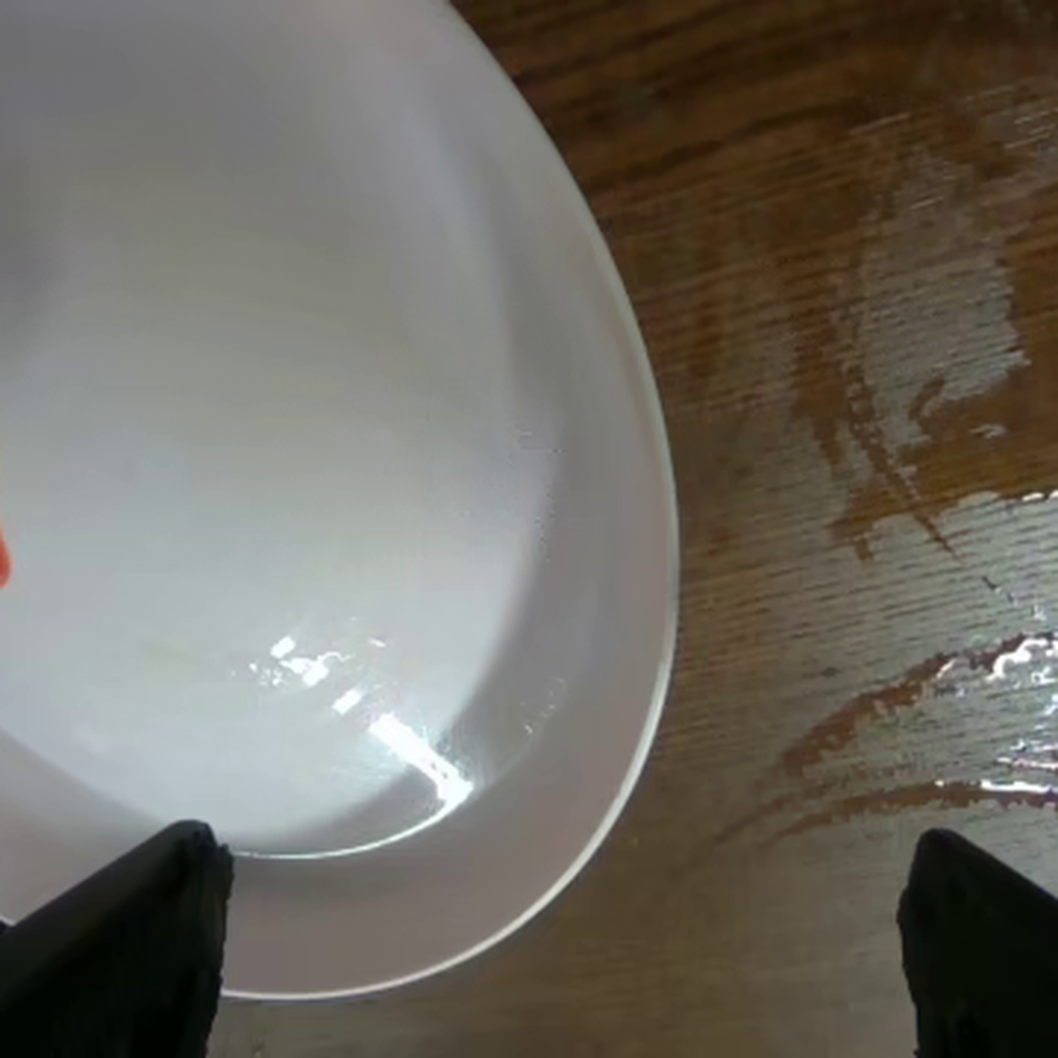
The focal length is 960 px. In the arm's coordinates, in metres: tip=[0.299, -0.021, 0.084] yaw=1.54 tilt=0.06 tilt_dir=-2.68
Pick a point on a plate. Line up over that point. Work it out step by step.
Plate: pixel (151, 527)
Where the gripper would land: (572, 569)
Gap right in the image ≈ -0.077 m
Gap up in the image ≈ 0.003 m
Image right, in the arm's axes = (cos(yaw), sin(yaw)) = (cos(1.54), sin(1.54)) = (0.031, 1.000)
Image up, in the arm's axes = (-sin(yaw), cos(yaw)) = (-1.000, 0.031)
Move = gap right × image right + gap up × image up = -0.077 × (0.031, 1.000) + 0.003 × (-1.000, 0.031) = (-0.005, -0.077) m
New position = tip + move = (0.299, -0.021) + (-0.005, -0.077) = (0.294, -0.098) m
Distance to move = √((-0.005)² + (-0.077)²) = 0.077 m
Lined up before moving (within 0.02 m)? 0.077 ≥ 0.02, so no
